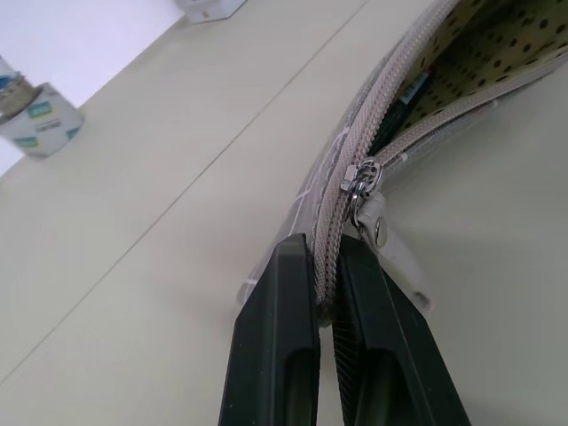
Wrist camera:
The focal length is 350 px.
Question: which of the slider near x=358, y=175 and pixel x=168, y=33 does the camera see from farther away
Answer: Pixel x=168, y=33.

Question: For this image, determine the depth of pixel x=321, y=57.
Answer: Around 31.5 cm.

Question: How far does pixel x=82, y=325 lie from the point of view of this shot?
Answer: Around 24.0 cm.

